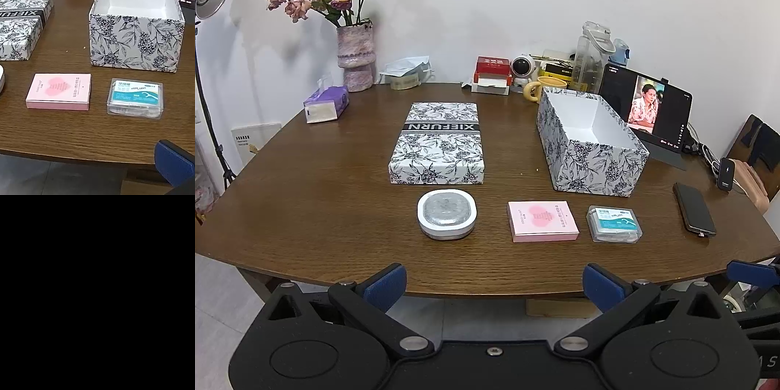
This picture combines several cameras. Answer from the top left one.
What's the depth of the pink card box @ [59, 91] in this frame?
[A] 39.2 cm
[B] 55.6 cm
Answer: A
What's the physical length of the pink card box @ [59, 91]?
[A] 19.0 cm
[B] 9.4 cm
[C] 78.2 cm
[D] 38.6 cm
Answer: B
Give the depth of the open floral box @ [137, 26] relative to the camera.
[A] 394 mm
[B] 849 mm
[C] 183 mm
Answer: A
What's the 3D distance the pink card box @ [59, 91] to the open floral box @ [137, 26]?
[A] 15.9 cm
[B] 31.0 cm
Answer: A
